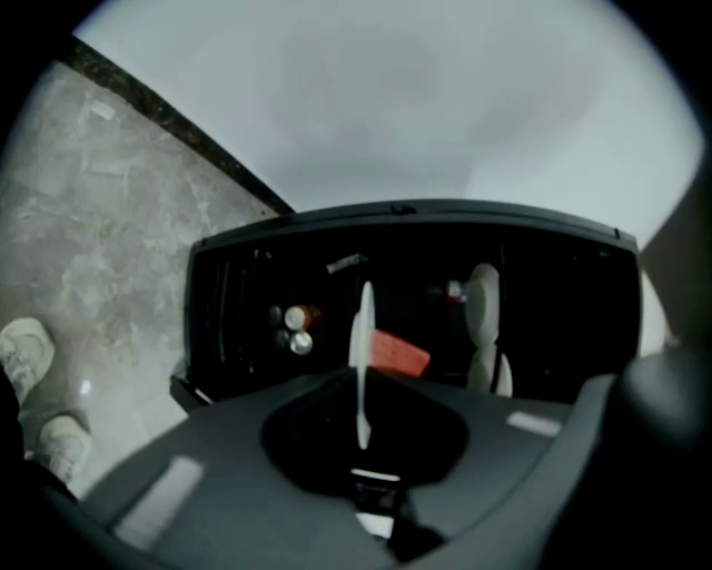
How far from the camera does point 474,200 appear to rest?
0.166 meters

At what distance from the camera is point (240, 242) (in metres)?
0.266

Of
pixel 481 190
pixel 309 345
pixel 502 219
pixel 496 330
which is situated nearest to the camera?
pixel 502 219

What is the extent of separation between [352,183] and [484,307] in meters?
0.517

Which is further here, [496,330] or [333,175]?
[333,175]

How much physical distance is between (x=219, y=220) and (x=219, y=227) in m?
0.022

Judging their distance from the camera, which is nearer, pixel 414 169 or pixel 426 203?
pixel 426 203

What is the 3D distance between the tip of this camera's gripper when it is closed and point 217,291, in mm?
410

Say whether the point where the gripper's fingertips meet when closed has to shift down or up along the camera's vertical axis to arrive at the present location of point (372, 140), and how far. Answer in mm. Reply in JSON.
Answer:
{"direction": "up", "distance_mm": 419}

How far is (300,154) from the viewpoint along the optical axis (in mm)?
388

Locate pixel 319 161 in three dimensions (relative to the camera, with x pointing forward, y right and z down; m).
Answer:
(0.420, -0.111, -0.359)

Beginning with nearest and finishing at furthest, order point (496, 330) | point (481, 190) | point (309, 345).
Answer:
point (496, 330)
point (309, 345)
point (481, 190)

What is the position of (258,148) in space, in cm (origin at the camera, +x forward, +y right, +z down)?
(35.1, -27.6, -38.0)

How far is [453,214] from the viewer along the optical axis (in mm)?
171

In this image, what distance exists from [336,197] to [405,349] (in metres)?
0.595

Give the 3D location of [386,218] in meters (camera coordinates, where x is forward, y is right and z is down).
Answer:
(0.193, 0.035, -0.080)

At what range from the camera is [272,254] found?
0.326m

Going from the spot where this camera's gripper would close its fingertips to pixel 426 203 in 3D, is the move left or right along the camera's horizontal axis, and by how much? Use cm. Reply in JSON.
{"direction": "right", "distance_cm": 7.4}

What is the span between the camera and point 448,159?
37.0cm

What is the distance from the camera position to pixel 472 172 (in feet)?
1.282

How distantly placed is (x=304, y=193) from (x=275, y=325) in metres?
0.470

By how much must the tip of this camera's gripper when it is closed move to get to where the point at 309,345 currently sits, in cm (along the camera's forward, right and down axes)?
(27.0, -12.2, 9.3)

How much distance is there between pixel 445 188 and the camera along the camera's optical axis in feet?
1.594

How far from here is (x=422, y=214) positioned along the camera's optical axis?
18.1cm

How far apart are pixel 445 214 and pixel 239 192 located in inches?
25.94

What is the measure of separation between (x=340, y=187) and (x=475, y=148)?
1.403ft

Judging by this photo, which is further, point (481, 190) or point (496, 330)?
point (481, 190)
